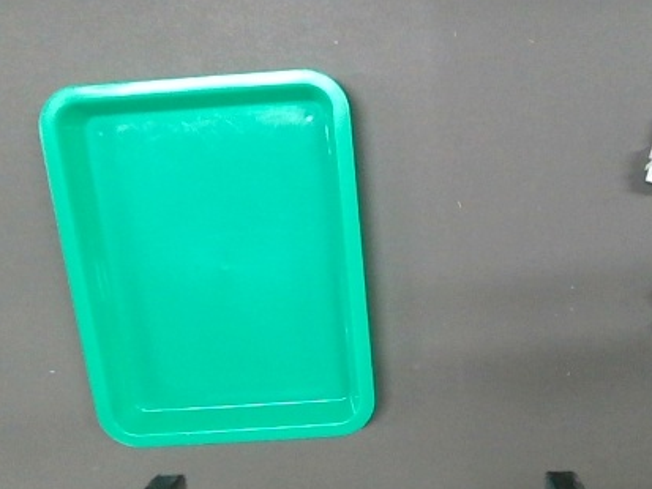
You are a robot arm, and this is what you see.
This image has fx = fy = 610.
Can I get the width of the green tray @ (204, 190)? Answer in a sentence. The width of the green tray @ (204, 190) is 10.4 inches.
How far is the green tray @ (204, 190) from me, looking through this camera? Answer in a sentence. Looking through the camera, the green tray @ (204, 190) is about 21.8 inches away.
